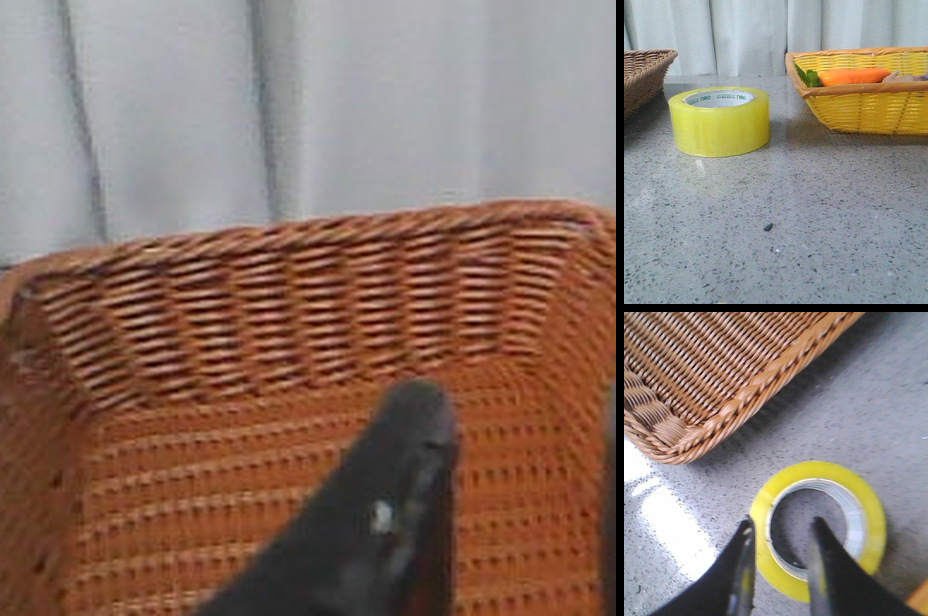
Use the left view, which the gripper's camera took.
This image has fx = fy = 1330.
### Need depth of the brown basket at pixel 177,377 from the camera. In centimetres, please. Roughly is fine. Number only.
54

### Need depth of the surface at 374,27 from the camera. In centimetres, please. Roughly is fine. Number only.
61

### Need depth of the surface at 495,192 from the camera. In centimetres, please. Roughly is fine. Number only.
66

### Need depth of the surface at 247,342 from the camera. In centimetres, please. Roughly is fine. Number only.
53

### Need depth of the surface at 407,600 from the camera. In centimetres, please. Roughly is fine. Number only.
8

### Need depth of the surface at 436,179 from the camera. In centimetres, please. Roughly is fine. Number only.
66

